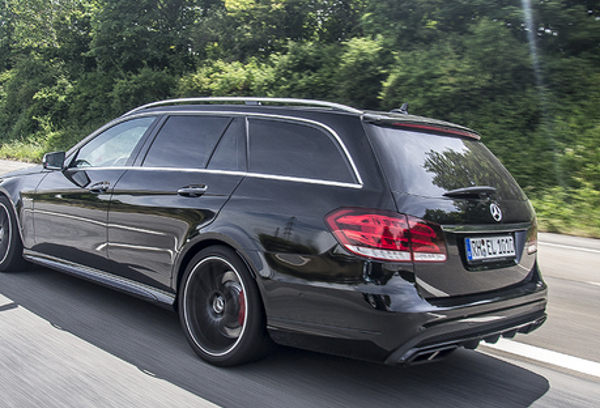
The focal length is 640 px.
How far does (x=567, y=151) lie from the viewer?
47.4 ft

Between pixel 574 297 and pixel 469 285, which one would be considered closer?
pixel 469 285

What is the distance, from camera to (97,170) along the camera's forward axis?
502 cm

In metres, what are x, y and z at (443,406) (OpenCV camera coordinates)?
(0.75, 1.05, 3.42)

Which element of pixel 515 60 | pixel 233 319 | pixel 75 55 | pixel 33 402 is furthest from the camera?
pixel 75 55

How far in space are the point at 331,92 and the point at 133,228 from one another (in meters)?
16.1

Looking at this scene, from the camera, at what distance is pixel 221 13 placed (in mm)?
28655

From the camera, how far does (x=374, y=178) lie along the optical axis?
3395mm

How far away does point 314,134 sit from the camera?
3.76m

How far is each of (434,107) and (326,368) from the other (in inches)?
556

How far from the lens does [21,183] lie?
584 cm

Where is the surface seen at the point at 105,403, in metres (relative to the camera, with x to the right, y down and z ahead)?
(-1.00, 1.02, 3.26)

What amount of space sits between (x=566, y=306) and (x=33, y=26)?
1683 inches

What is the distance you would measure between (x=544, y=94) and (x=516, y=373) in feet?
44.3

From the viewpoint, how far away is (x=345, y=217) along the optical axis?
3334mm

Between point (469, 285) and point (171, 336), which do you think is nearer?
point (469, 285)

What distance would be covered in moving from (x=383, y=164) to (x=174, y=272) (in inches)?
61.6

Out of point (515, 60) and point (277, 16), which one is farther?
point (277, 16)

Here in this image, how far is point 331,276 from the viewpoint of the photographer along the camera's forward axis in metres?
3.32

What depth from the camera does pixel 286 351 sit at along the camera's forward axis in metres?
4.14

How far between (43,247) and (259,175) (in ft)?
8.55

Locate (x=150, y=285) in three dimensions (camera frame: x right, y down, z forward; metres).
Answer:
(-1.01, 0.55, 4.32)

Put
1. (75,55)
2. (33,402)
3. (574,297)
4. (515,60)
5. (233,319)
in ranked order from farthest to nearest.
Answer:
(75,55), (515,60), (574,297), (233,319), (33,402)
